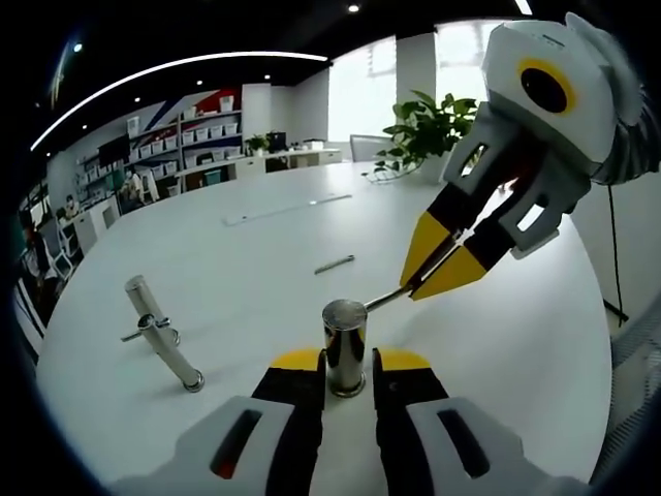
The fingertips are 2.6 centimeters off the tabletop.
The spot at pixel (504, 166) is 13.1 centimeters above the tabletop.
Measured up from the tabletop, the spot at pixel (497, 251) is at 8.8 centimeters.
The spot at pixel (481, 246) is 8.8 centimeters above the tabletop.
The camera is 13.3 centimeters above the tabletop.
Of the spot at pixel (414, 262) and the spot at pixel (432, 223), the spot at pixel (432, 223) is higher.
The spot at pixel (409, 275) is 6.0 centimeters above the tabletop.
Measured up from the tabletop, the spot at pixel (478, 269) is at 7.8 centimeters.
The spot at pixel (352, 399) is 0.0 centimeters above the tabletop.
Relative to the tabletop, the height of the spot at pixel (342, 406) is 0.0 centimeters.
